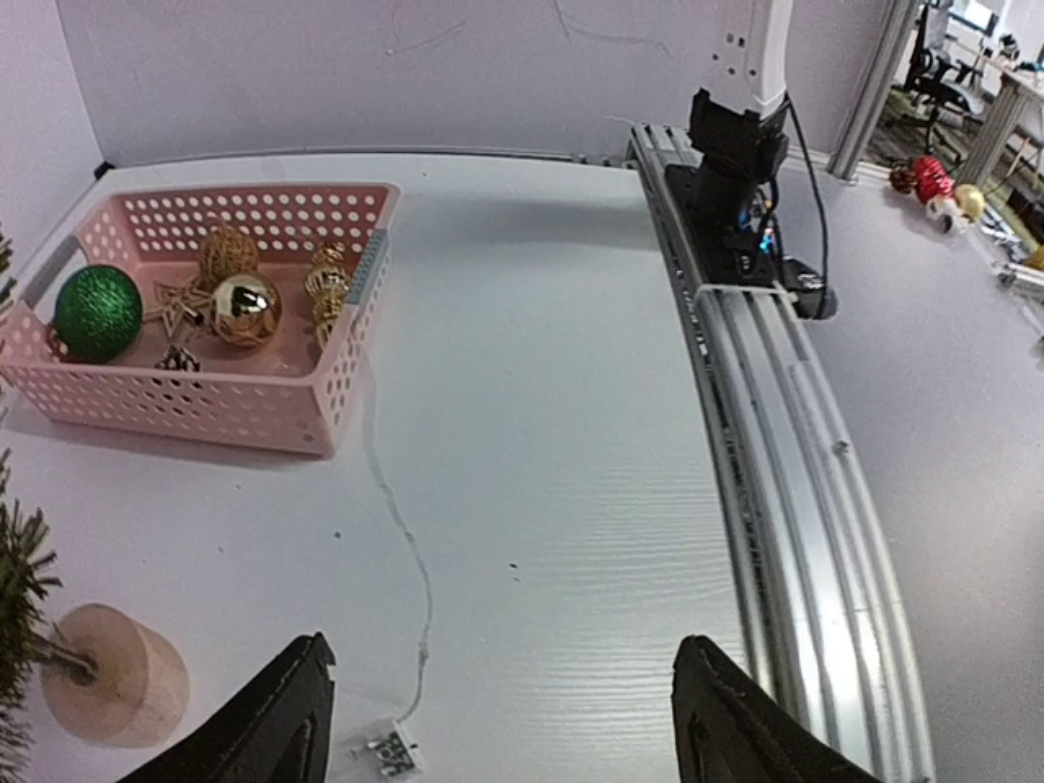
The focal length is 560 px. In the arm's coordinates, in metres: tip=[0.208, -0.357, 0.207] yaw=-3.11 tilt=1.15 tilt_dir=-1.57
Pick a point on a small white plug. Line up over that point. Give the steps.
Small white plug: pixel (389, 749)
Going straight down, the gripper lands at: (486, 739)
Gap right in the image ≈ -0.050 m
Gap up in the image ≈ -0.008 m
Image right, in the arm's axes = (cos(yaw), sin(yaw)) = (cos(-3.11), sin(-3.11)) = (-1.000, -0.032)
Image up, in the arm's axes = (-sin(yaw), cos(yaw)) = (0.032, -1.000)
Move = gap right * image right + gap up * image up = -0.050 * (-1.000, -0.032) + (-0.008) * (0.032, -1.000) = (0.050, 0.010) m
Goal = tip + move = (0.208, -0.357) + (0.050, 0.010) = (0.258, -0.347) m
Length of the move = sqrt(0.050^2 + 0.010^2) = 0.051 m
Lined up already (within 0.02 m)? 0.051 >= 0.02, so no
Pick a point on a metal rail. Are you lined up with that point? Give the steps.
Metal rail: pixel (800, 490)
Going straight down, the gripper lands at: (486, 739)
Gap right in the image ≈ 0.210 m
Gap up in the image ≈ 0.142 m
Image right, in the arm's axes = (cos(yaw), sin(yaw)) = (cos(-3.11), sin(-3.11)) = (-1.000, -0.032)
Image up, in the arm's axes = (-sin(yaw), cos(yaw)) = (0.032, -1.000)
Move = gap right * image right + gap up * image up = 0.210 * (-1.000, -0.032) + 0.142 * (0.032, -1.000) = (-0.205, -0.149) m
Goal = tip + move = (0.208, -0.357) + (-0.205, -0.149) = (0.003, -0.506) m
Length of the move = sqrt((-0.205)^2 + (-0.149)^2) = 0.253 m
Lined up (within 0.02 m)? 0.253 >= 0.02, so no
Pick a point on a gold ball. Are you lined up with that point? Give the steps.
Gold ball: pixel (245, 307)
Going straight down, the gripper lands at: (486, 739)
Gap right in the image ≈ -0.182 m
Gap up in the image ≈ 0.263 m
Image right, in the arm's axes = (cos(yaw), sin(yaw)) = (cos(-3.11), sin(-3.11)) = (-1.000, -0.032)
Image up, in the arm's axes = (-sin(yaw), cos(yaw)) = (0.032, -1.000)
Move = gap right * image right + gap up * image up = -0.182 * (-1.000, -0.032) + 0.263 * (0.032, -1.000) = (0.190, -0.257) m
Goal = tip + move = (0.208, -0.357) + (0.190, -0.257) = (0.398, -0.614) m
Length of the move = sqrt(0.190^2 + (-0.257)^2) = 0.320 m
Lined up (within 0.02 m)? 0.320 >= 0.02, so no
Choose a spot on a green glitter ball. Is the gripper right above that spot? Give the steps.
Green glitter ball: pixel (97, 310)
Going straight down, the gripper lands at: (486, 739)
Gap right in the image ≈ -0.305 m
Gap up in the image ≈ 0.244 m
Image right, in the arm's axes = (cos(yaw), sin(yaw)) = (cos(-3.11), sin(-3.11)) = (-1.000, -0.032)
Image up, in the arm's axes = (-sin(yaw), cos(yaw)) = (0.032, -1.000)
Move = gap right * image right + gap up * image up = -0.305 * (-1.000, -0.032) + 0.244 * (0.032, -1.000) = (0.313, -0.234) m
Goal = tip + move = (0.208, -0.357) + (0.313, -0.234) = (0.521, -0.591) m
Length of the move = sqrt(0.313^2 + (-0.234)^2) = 0.391 m
Lined up (within 0.02 m)? 0.391 >= 0.02, so no
